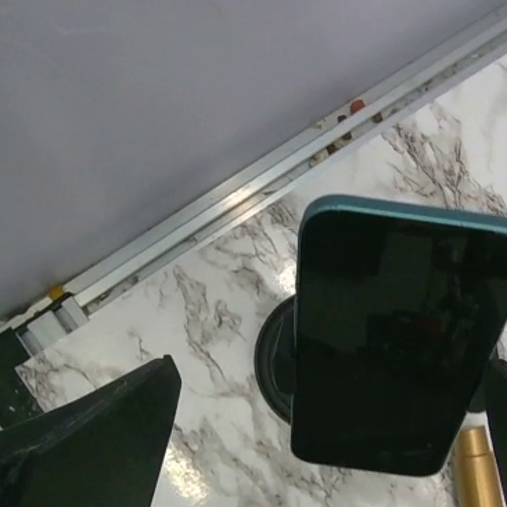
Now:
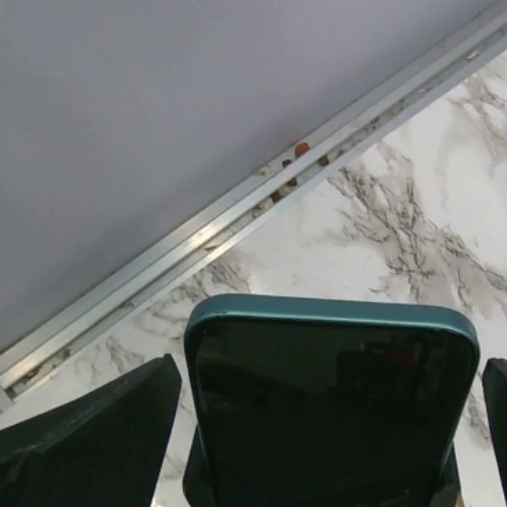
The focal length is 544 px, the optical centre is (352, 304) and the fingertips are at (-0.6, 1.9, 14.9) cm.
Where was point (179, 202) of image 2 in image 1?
[243, 148]
